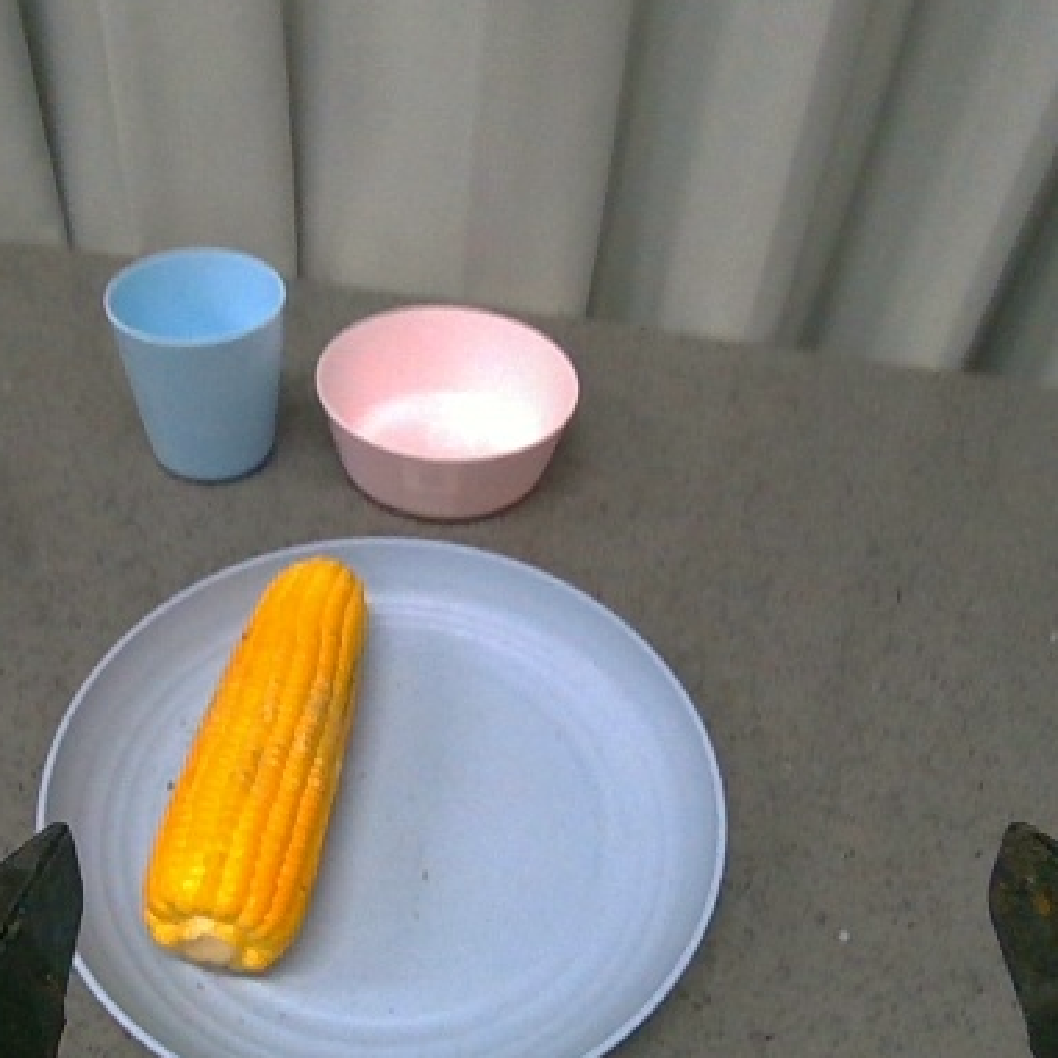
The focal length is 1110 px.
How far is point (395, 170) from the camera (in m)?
0.603
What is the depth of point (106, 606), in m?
0.465
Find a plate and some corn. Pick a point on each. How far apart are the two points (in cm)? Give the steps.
Plate: at (476, 842), depth ≈ 38.1 cm
Corn: at (262, 751), depth ≈ 34.7 cm
Offset across the image ≈ 7.8 cm
Depth offset = 38.1 − 34.7 = 3.4 cm
Distance = √(offset across the image² + depth offset²) = √(7.8² + 3.4²) = 8.5 cm
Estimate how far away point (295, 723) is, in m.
0.359
